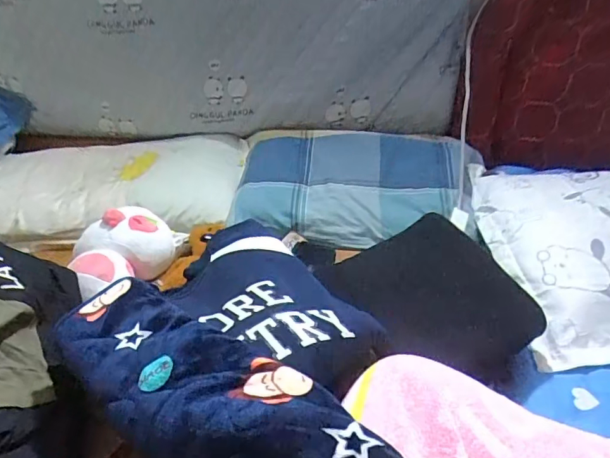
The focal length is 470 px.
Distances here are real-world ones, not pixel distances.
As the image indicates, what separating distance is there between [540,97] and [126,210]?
0.896 m

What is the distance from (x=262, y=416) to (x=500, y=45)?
1.040 meters

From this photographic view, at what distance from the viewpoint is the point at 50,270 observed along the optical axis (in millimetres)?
695

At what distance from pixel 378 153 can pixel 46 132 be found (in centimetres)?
88.9

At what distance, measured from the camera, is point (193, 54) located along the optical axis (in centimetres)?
107.8

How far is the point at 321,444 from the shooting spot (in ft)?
1.156

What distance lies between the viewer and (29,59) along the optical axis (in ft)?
3.647

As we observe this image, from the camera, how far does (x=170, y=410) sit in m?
0.411

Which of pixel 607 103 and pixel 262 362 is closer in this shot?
pixel 262 362

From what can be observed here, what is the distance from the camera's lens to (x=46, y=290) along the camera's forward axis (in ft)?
2.120

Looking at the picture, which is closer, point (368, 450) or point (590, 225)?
point (368, 450)

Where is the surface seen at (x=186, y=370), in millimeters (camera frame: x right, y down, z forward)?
(-115, 136, 446)

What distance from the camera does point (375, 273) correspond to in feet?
2.510

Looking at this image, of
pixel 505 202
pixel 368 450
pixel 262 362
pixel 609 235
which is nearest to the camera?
pixel 368 450

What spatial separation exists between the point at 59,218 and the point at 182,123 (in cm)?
39.8

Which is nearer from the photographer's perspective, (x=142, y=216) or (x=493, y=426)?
(x=493, y=426)

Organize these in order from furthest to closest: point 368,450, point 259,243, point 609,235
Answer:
point 609,235 > point 259,243 > point 368,450

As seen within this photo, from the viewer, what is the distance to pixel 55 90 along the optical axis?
1.150 meters

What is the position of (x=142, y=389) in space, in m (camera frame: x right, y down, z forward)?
(-0.159, 0.156, 0.447)

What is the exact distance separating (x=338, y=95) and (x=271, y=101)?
0.571ft

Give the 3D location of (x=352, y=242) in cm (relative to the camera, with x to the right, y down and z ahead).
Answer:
(9.2, 2.6, 94.0)

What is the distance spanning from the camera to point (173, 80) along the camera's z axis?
112.2 cm

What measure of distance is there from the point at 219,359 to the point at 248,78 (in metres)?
0.820
